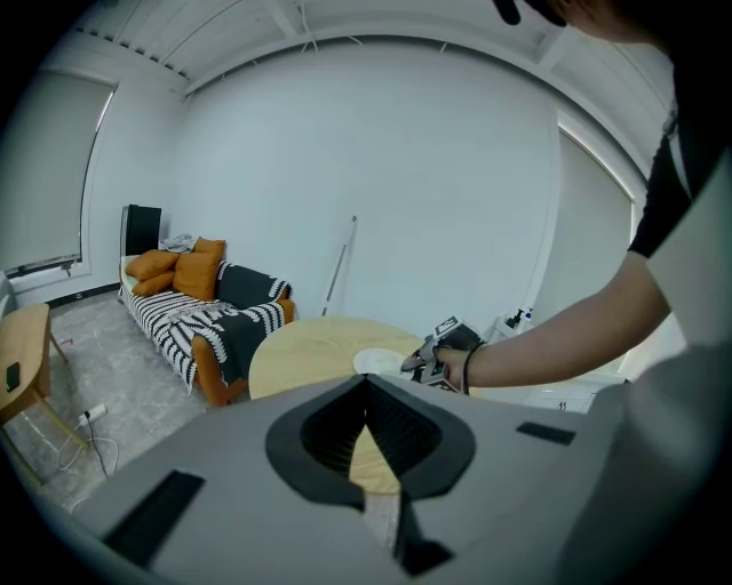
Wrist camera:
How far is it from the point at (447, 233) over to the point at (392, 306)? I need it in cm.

51.3

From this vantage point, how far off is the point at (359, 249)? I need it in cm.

95.9

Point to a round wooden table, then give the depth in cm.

(300, 345), 42.2 centimeters

